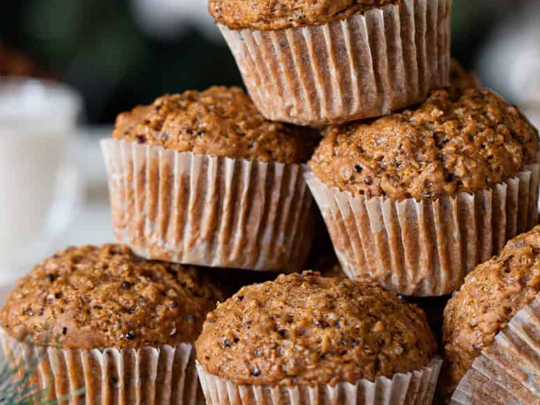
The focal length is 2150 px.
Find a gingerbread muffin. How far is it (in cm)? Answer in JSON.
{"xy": [336, 21], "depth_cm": 63.5}
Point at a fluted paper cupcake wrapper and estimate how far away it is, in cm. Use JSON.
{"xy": [322, 404], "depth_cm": 58.6}
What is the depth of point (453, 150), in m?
0.63
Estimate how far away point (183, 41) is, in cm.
127.1
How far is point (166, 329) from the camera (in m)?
0.62
